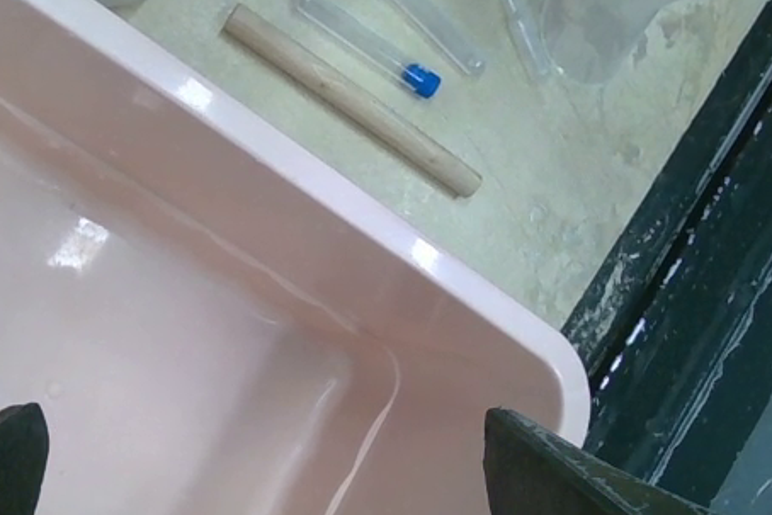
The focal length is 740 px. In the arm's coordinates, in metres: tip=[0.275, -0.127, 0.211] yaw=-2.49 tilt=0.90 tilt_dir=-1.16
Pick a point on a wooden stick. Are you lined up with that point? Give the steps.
Wooden stick: at (250, 29)
Where the gripper would land if lowered straight down: (156, 361)
Gap right in the picture ≈ 0.040 m
Gap up in the picture ≈ 0.155 m
Picture right, in the arm's axes = (cos(yaw), sin(yaw)) = (cos(-2.49), sin(-2.49)) = (-0.795, -0.606)
Picture up, in the arm's axes = (-sin(yaw), cos(yaw)) = (0.606, -0.795)
Move = gap right · picture right + gap up · picture up = 0.040 · (-0.795, -0.606) + 0.155 · (0.606, -0.795) = (0.062, -0.147) m
New position = tip + move = (0.275, -0.127) + (0.062, -0.147) = (0.337, -0.274) m
Length of the move = √(0.062² + (-0.147)²) = 0.160 m
Lined up (within 0.02 m)? 0.160 ≥ 0.02, so no
